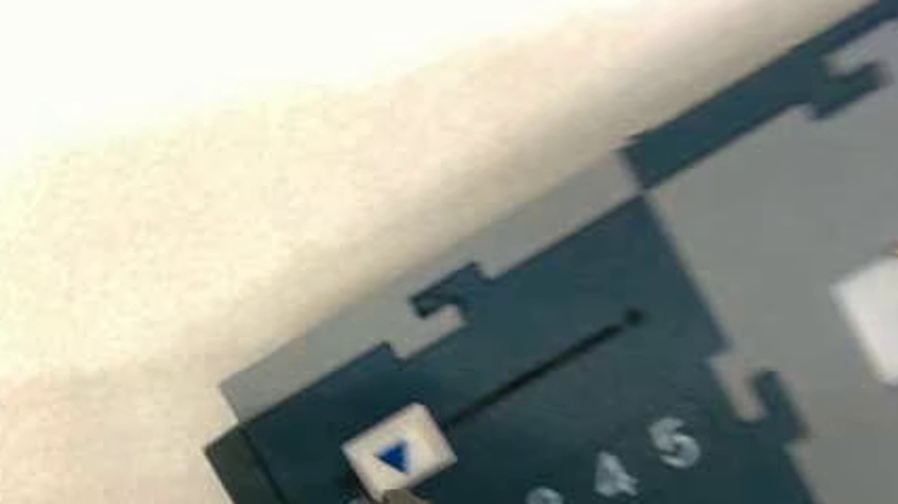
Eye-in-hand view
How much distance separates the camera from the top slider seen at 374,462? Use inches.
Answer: 7.7 inches
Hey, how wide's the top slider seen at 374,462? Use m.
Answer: 0.020 meters
